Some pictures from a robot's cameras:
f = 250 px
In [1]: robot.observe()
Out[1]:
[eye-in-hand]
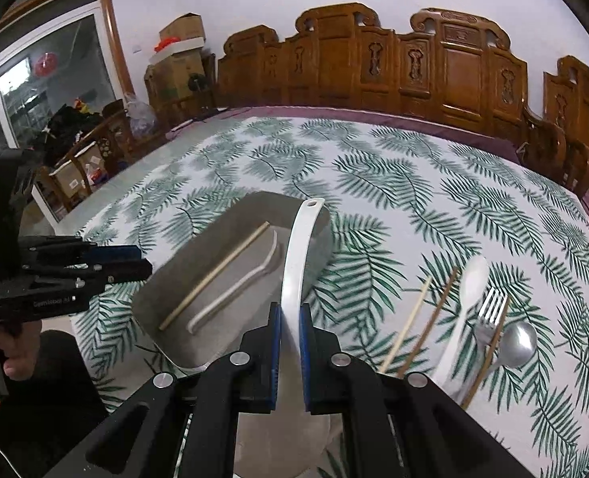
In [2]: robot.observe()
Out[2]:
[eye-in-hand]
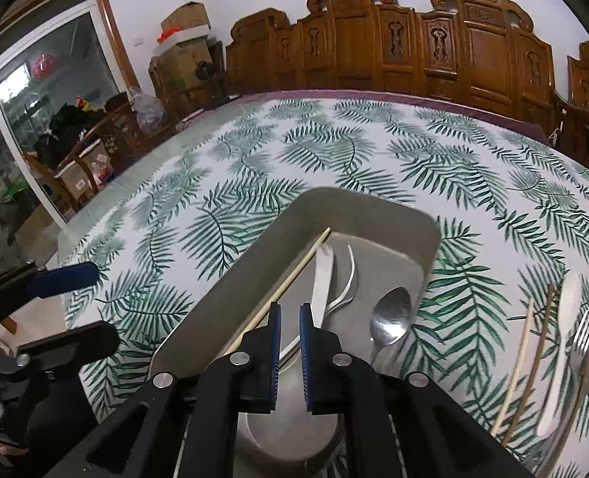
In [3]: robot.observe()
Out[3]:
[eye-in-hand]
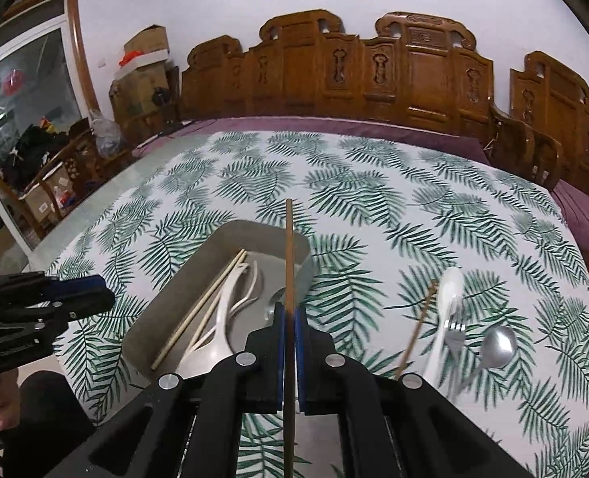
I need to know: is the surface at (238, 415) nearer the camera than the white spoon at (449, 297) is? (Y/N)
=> Y
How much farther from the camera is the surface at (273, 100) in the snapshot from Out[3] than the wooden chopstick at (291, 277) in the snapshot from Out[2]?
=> 1124 mm
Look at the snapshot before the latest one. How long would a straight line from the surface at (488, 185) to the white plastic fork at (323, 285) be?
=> 272 mm
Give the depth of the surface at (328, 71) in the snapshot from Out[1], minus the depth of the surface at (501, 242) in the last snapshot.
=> 894 mm
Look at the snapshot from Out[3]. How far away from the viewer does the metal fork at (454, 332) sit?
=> 206 mm
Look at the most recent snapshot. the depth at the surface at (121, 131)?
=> 1432 mm
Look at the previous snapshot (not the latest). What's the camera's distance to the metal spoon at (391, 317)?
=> 157 mm
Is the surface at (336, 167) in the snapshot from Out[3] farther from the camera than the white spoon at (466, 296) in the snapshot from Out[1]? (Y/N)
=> Y
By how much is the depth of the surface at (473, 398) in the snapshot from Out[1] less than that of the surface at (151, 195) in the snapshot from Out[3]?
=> 392 mm
